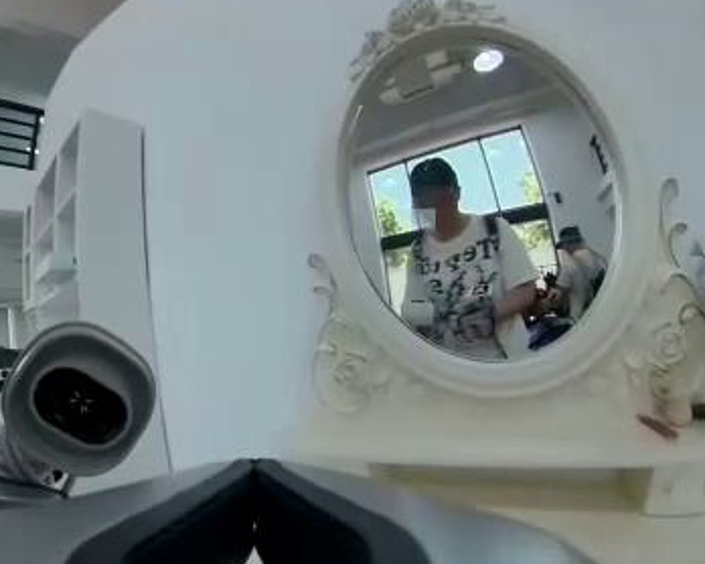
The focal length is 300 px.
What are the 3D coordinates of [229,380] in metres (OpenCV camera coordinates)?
(-0.295, 0.247, 0.691)

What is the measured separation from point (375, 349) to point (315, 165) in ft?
1.194

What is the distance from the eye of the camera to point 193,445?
0.749m

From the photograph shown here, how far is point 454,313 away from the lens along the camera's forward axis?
20.19 inches

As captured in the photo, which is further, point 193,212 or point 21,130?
point 21,130

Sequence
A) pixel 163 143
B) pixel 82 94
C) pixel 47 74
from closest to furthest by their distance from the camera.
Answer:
pixel 163 143 → pixel 82 94 → pixel 47 74

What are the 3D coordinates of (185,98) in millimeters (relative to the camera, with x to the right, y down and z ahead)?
(-507, -627, 828)

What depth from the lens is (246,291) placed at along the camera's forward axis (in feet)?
2.221

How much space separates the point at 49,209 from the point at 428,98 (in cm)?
161.8

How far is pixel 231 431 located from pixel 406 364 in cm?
49.1

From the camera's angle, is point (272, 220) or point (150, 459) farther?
point (150, 459)

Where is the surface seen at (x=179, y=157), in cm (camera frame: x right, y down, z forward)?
(-51.8, -40.9, 82.1)

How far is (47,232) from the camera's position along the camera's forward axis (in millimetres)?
865

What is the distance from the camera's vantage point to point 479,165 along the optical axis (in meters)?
0.516

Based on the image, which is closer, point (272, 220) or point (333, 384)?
point (333, 384)

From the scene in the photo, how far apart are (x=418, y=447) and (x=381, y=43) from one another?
2.247 ft

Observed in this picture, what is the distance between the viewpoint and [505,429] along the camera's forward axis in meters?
0.438

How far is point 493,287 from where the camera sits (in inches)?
19.58

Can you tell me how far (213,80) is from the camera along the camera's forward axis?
0.773m

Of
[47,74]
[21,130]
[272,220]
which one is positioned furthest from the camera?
[47,74]

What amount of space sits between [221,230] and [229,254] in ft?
0.240

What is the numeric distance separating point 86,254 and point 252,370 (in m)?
0.640

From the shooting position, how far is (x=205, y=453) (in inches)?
28.63
